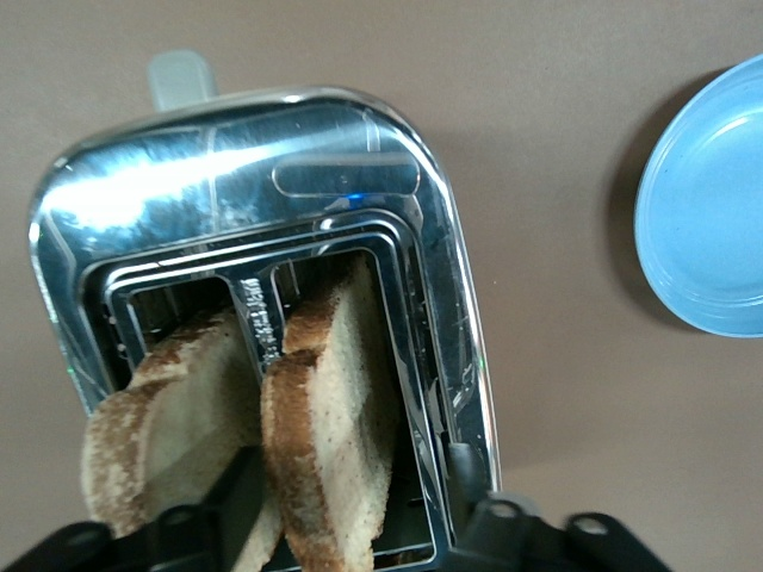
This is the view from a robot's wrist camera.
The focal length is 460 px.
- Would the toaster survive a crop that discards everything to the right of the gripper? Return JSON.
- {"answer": "yes"}
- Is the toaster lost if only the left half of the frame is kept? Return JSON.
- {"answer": "no"}
